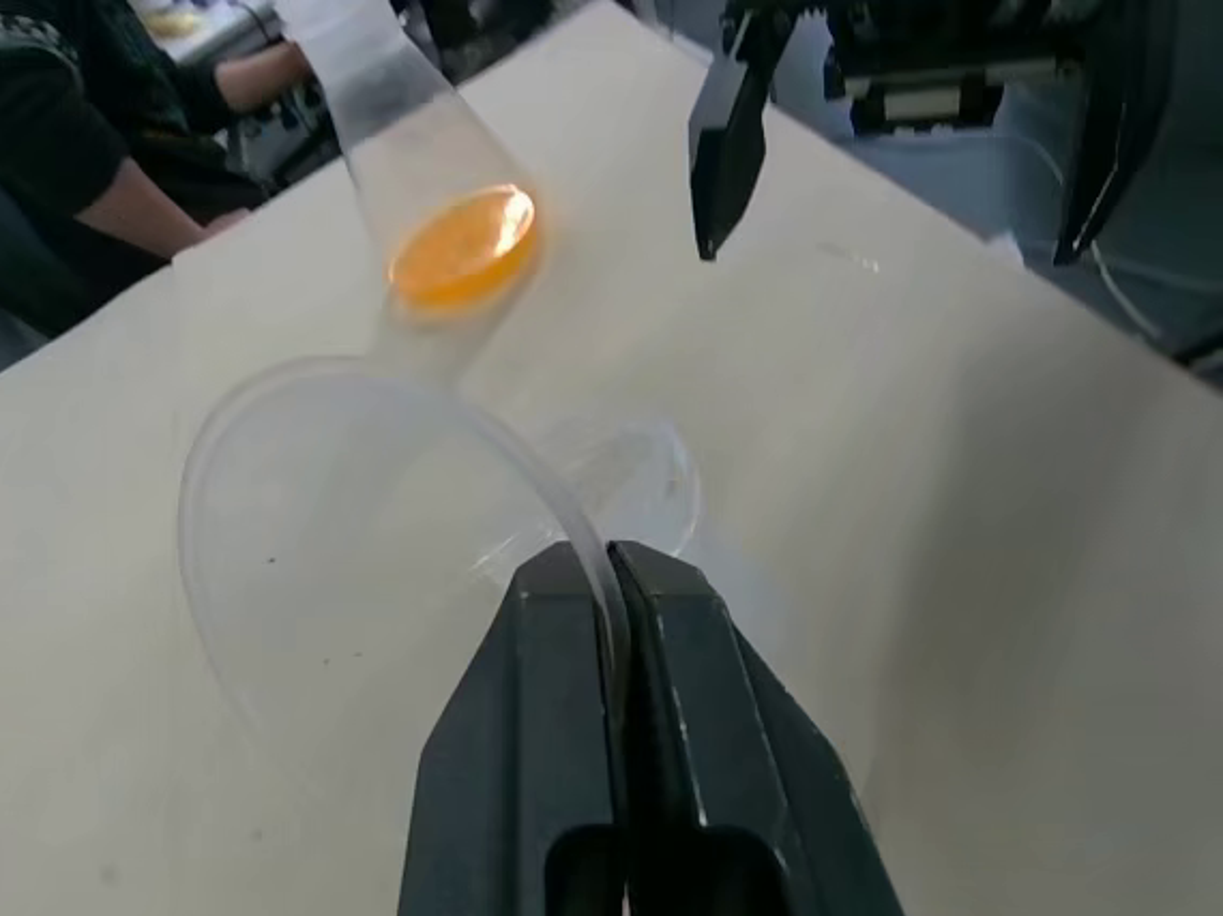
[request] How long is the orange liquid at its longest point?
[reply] 93 mm
